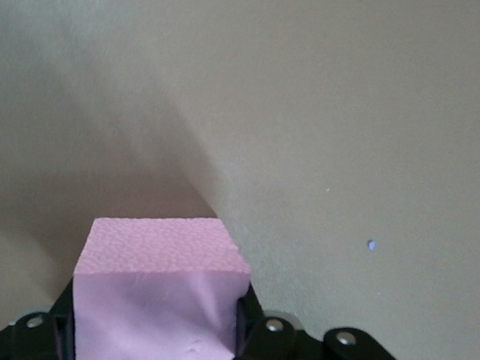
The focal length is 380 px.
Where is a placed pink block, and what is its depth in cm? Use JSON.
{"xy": [160, 283], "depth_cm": 12.7}
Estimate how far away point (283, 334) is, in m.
0.111
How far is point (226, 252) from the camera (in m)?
0.145
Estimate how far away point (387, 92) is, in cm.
19.1
